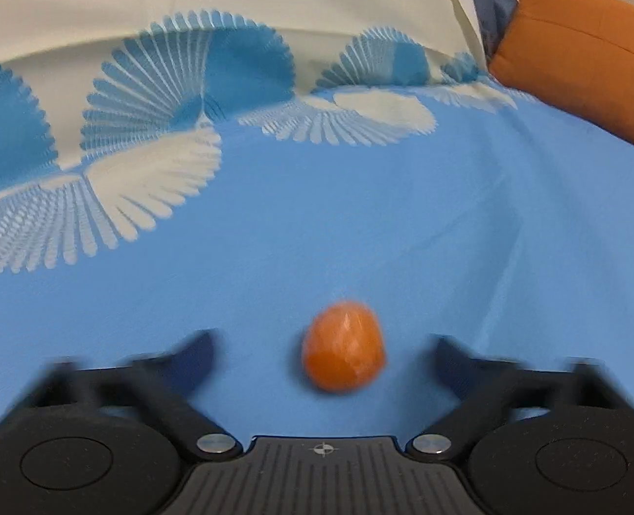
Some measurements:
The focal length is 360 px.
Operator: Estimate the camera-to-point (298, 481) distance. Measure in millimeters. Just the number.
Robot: 49
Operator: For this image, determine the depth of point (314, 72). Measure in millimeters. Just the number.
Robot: 447
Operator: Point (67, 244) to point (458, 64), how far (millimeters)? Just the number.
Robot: 756
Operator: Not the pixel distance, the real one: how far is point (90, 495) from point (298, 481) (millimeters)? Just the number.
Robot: 33
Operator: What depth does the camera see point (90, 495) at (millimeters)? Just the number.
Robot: 39
